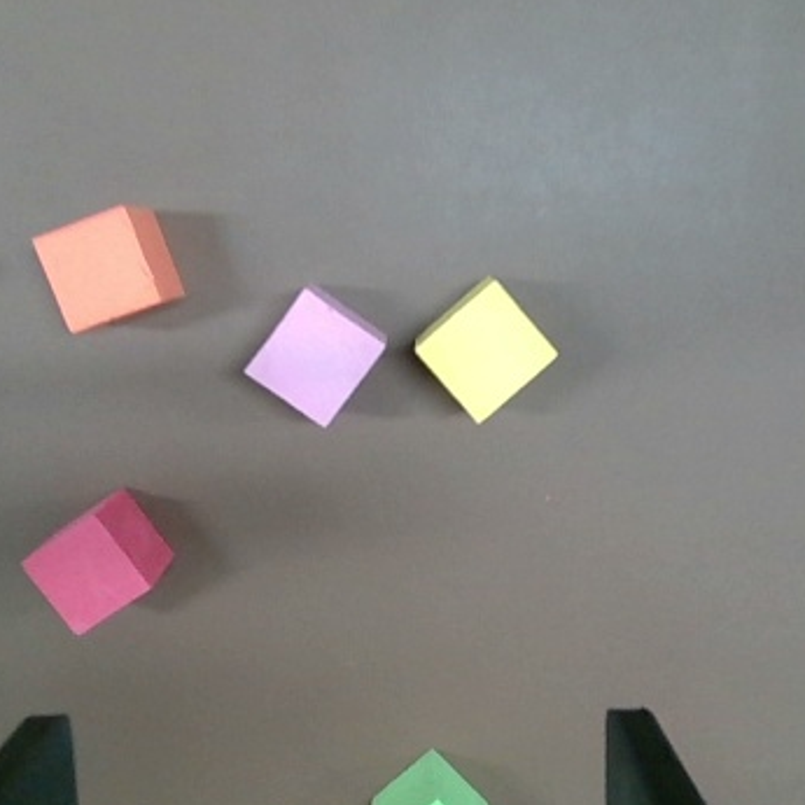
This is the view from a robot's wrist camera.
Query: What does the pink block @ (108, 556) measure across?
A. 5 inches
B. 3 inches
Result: B.
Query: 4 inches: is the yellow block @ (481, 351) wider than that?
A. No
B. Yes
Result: A.
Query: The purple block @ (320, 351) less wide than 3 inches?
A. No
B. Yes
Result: B.
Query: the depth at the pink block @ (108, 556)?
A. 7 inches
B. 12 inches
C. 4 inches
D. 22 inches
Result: D.
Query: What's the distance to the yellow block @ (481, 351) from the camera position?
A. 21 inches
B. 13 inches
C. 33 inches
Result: A.
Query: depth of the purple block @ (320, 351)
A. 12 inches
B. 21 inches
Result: B.
